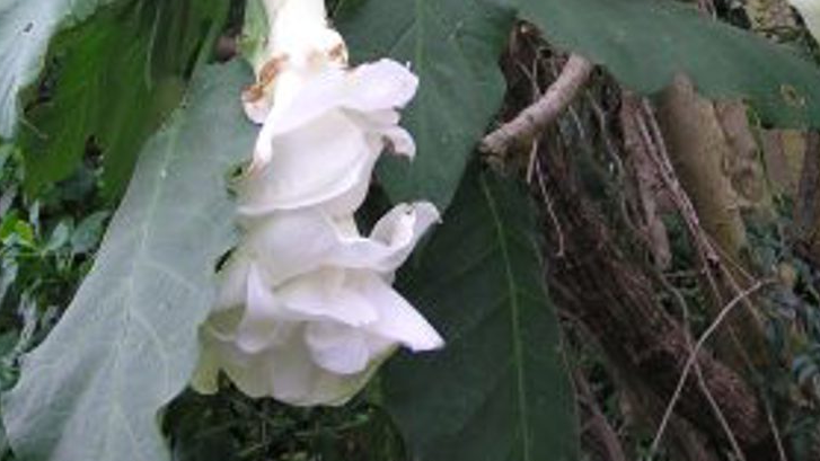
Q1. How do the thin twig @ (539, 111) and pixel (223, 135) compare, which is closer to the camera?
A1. Pixel (223, 135)

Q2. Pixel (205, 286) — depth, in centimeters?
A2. 103.2 centimeters

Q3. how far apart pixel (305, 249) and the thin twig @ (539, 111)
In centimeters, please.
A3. 45.3 centimeters

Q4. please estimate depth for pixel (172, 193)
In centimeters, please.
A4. 110.1 centimeters

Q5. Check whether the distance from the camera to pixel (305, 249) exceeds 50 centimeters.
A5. Yep

